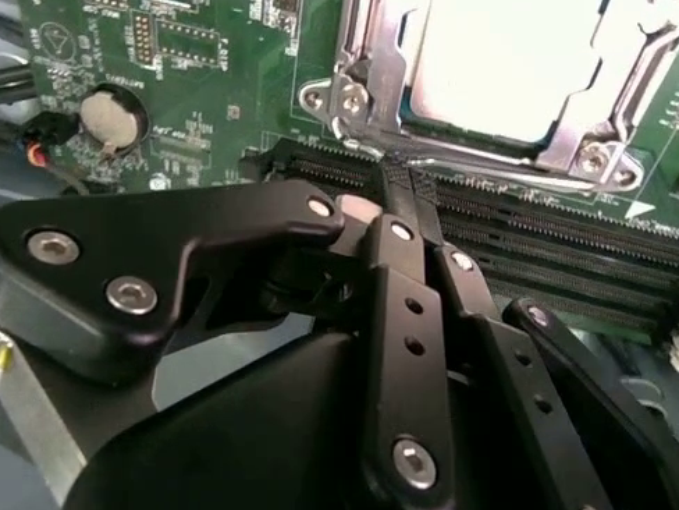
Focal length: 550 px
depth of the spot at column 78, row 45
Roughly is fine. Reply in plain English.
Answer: In this image, the depth of the spot at column 78, row 45 is roughly 7 inches.
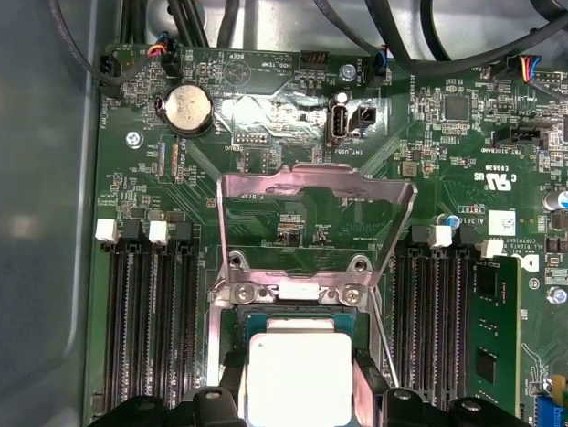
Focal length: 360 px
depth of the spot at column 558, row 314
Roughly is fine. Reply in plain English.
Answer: In this image, the depth of the spot at column 558, row 314 is roughly 7 inches.
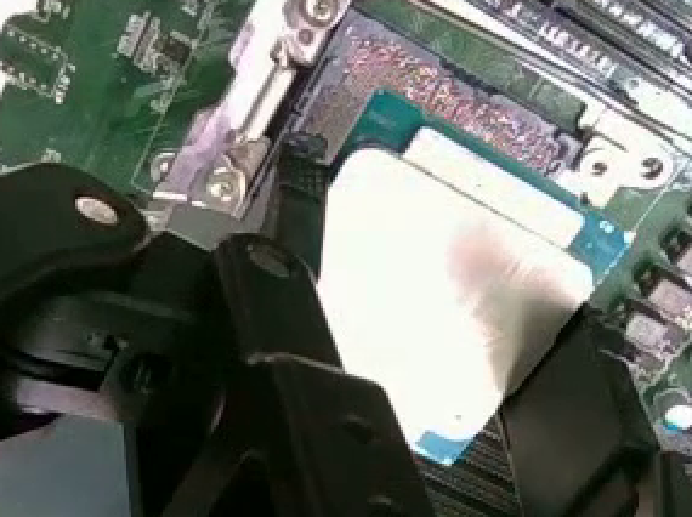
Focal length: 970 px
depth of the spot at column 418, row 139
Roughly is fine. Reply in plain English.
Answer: In this image, the depth of the spot at column 418, row 139 is roughly 5 inches.
